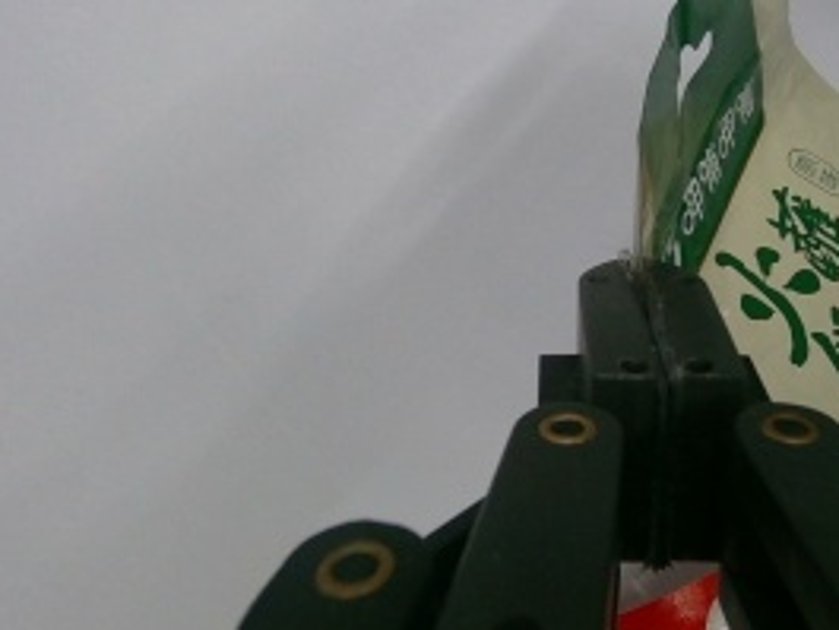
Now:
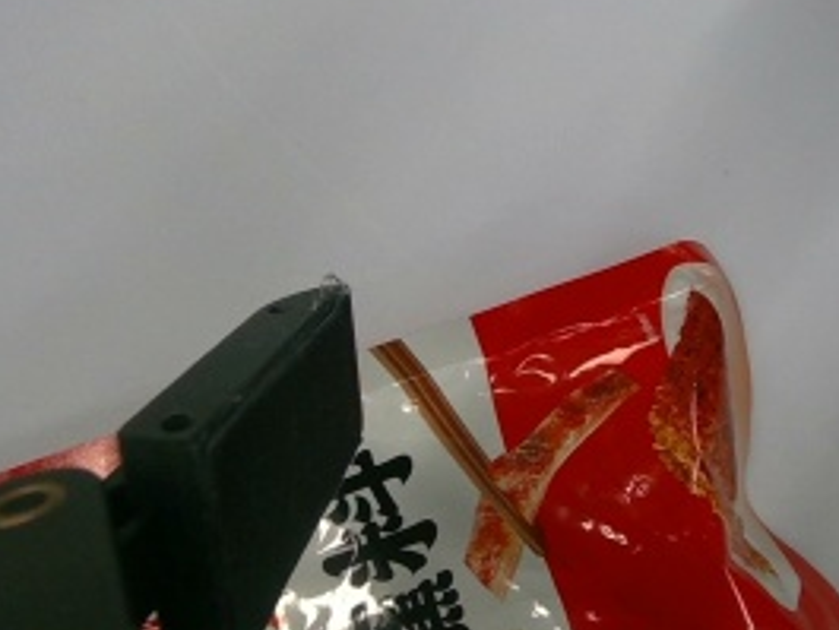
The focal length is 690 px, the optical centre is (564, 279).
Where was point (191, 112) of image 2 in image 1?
[193, 404]
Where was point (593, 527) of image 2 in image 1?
out of view
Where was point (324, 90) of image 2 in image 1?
[336, 376]
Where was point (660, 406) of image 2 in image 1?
out of view
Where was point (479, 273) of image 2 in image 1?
hidden
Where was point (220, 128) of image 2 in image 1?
[223, 422]
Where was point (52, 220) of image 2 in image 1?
[30, 537]
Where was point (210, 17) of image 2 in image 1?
[217, 295]
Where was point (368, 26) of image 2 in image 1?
[383, 304]
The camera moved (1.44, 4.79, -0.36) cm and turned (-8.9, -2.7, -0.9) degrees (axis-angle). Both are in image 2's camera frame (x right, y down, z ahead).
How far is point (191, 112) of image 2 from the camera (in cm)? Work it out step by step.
Match in image 1: (193, 404)
Lens distortion: small
With the camera's turn undone = (193, 404) rotated by (8.9, 2.7, 0.9) degrees = (238, 288)
Shift in y = 288 - 112 = 176 px
Pixels from centre = 288 - 279 = 9 px
Depth = (focal length * move down - pixels from centre * move ahead) / shift = (690 * 4.79 - 9 * (-0.36)) / 176 = (3305.1 - (-3.24)) / 176 = 3308.34 / 176 = 18.8 cm
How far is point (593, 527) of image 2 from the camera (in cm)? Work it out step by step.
Match in image 1: out of view, so can't triangulate
Estimated depth ≈ 13.5 cm
